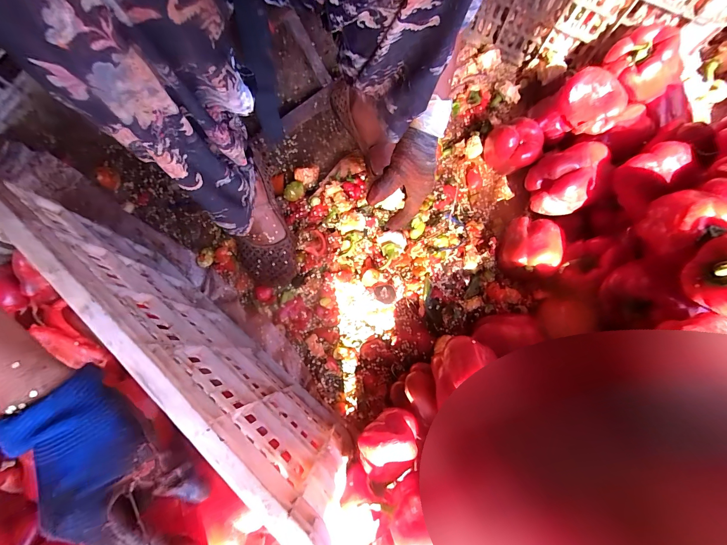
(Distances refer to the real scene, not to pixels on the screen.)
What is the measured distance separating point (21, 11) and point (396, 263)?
463 mm

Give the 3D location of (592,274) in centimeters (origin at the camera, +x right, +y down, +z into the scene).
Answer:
(33.2, 0.3, 46.3)

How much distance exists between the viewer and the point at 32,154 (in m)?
0.56

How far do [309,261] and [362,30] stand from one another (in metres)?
0.35

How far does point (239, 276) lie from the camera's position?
54.2cm

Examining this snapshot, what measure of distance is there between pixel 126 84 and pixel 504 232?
51.9 centimetres

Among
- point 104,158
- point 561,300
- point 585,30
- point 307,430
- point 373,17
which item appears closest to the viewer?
point 373,17

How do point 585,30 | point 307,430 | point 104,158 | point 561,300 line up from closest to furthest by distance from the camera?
point 307,430 < point 561,300 < point 585,30 < point 104,158

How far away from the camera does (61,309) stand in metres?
0.35

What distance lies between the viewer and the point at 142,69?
5.96 inches

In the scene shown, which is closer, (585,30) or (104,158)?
(585,30)

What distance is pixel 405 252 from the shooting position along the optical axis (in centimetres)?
53.7

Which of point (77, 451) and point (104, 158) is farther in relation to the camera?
point (104, 158)

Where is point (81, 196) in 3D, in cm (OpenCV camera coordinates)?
(-50.5, -13.6, 57.3)

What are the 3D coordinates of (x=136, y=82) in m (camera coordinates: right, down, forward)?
(-0.110, -0.092, 0.155)

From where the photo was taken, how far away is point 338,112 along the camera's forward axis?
1.704 feet

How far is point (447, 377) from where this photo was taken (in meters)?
0.40

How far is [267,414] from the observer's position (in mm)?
321

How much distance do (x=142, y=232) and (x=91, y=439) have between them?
0.43 m

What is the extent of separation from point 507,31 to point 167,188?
0.70 m

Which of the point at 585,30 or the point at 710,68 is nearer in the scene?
the point at 585,30

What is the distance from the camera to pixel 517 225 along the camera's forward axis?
524 millimetres

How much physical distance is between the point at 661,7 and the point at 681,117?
16.1 cm
